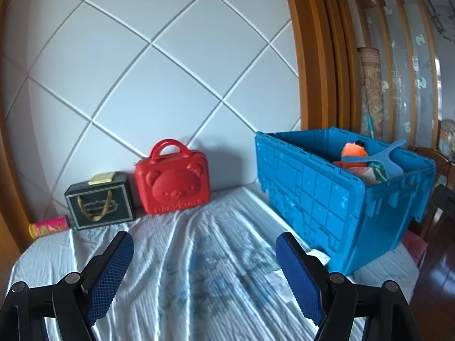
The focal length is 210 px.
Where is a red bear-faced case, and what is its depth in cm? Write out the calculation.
Position in the image: (171, 183)
Edge pixels: (163, 139), (180, 210)
Size in the image = √((180 − 163)² + (210 − 139)²) = 73 px
Real size ≈ 28.8 cm
Depth = focal length × real size / size in the image = 210 × 28.8 / 73 = 82.8 cm
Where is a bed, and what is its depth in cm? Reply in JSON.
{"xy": [174, 285], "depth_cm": 50.3}
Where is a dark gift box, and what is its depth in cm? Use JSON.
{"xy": [101, 205], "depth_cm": 76.5}
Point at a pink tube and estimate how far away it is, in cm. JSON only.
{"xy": [48, 226], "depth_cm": 71.6}
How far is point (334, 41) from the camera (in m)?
0.842
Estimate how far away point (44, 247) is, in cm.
64.9
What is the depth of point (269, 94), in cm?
97.7
